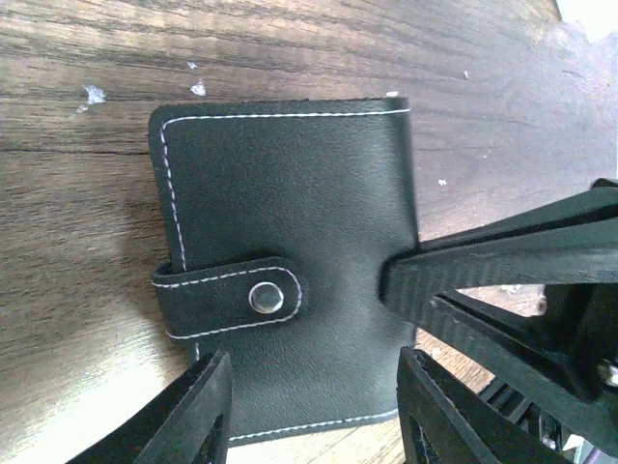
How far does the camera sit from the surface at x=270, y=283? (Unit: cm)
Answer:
From the viewpoint of this photo, the surface at x=270, y=283 is 10.4 cm away.
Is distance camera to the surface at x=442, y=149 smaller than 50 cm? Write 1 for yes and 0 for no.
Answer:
1
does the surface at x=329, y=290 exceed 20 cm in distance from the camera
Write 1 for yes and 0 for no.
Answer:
0
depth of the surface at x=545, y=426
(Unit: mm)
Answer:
Relative to the camera, the surface at x=545, y=426 sits at a depth of 337 mm.
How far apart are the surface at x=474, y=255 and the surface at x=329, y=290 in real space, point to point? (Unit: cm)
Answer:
Going straight from the surface at x=474, y=255 to the surface at x=329, y=290 covers 4.2 cm.
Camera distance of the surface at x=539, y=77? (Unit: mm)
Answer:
The surface at x=539, y=77 has a depth from the camera of 334 mm.
